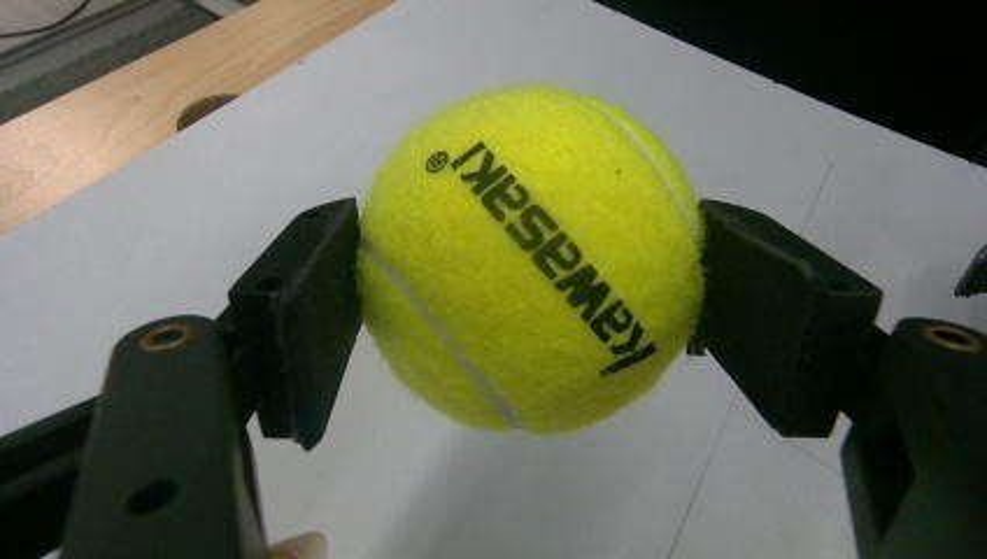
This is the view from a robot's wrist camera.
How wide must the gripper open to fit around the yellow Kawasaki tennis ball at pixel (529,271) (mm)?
about 67 mm

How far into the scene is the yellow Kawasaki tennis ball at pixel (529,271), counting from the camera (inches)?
about 3.5 in

